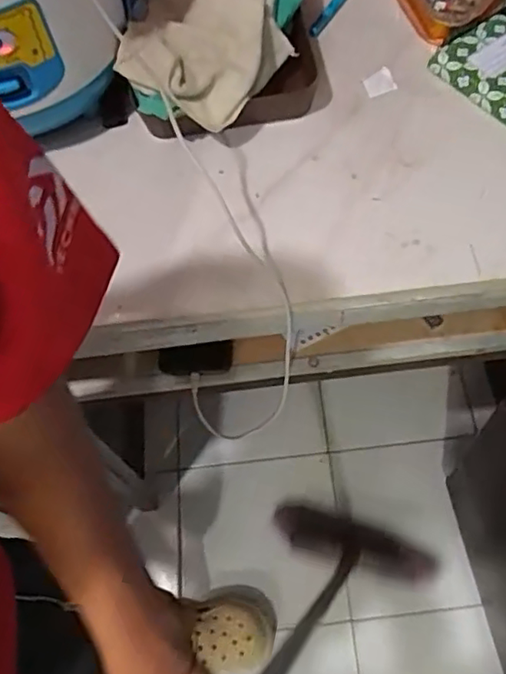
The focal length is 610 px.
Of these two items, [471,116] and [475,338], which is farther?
[475,338]

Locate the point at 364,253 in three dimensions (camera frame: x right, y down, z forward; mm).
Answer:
(100, -75, 536)

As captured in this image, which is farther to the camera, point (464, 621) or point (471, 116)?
point (464, 621)

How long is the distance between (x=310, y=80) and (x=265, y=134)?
0.071m

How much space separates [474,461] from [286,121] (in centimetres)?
66.1

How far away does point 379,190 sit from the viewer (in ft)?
1.843

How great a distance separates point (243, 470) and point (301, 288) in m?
0.755

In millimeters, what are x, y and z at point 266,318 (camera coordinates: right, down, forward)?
(13, -17, 531)

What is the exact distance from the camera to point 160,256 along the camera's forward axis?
556mm

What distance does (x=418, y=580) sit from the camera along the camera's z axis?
1.075m

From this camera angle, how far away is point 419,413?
120.0cm

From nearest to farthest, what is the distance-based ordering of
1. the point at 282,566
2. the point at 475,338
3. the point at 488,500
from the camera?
the point at 475,338
the point at 488,500
the point at 282,566

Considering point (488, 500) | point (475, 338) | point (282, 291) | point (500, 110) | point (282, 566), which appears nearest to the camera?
point (282, 291)

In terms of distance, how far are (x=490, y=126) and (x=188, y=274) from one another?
0.331m

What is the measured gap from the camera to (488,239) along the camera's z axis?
1.738ft

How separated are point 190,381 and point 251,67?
32.4 cm

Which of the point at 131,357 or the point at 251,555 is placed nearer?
the point at 131,357

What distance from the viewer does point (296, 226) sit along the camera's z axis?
555 mm

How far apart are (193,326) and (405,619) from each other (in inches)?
31.93

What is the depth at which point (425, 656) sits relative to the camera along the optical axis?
1.072 m

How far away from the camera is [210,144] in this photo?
605 millimetres

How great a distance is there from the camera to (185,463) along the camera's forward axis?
4.028 ft

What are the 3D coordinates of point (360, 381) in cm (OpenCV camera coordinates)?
(21.7, 8.5, 121.4)
